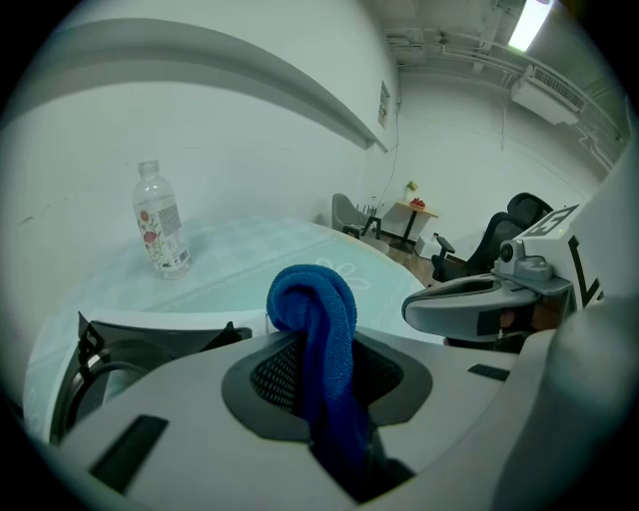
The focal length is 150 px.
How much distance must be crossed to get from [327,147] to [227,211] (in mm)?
946

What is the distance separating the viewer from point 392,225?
2.434 m

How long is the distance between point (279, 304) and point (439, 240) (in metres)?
1.319

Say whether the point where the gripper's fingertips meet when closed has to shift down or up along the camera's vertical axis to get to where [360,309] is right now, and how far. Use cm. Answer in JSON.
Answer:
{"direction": "down", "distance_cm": 4.5}

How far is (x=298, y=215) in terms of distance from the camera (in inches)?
43.24

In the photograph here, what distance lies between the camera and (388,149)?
6.427 ft

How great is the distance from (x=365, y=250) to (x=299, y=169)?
79.0 cm

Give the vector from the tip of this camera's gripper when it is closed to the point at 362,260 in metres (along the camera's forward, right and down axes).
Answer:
(0.286, 0.109, -0.037)

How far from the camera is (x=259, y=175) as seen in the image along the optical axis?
0.716m

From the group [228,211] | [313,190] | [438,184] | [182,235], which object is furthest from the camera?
[438,184]

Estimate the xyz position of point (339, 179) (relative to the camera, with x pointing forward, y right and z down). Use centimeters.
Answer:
(141.4, 20.5, -76.1)

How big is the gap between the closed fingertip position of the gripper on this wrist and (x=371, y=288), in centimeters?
22.2

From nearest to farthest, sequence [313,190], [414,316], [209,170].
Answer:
[414,316], [209,170], [313,190]

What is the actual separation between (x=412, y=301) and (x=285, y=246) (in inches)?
14.14

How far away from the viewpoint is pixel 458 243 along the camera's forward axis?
6.344ft

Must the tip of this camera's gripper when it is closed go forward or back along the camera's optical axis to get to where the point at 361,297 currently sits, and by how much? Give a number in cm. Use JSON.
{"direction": "forward", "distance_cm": 17.0}

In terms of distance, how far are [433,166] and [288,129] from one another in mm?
2259

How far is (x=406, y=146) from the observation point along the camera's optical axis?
72.68 inches

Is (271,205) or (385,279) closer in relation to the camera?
(385,279)

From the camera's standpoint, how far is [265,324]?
122 mm

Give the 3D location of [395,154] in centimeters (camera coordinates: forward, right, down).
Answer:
(197.9, 120.7, -159.4)

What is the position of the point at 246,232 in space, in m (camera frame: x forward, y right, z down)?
(0.469, -0.243, -0.076)

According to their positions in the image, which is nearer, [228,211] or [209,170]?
[209,170]

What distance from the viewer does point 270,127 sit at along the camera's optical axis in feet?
2.072

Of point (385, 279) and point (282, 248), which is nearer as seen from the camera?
point (385, 279)

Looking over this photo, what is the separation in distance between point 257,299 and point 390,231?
8.754 ft

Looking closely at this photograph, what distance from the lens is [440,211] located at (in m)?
1.945
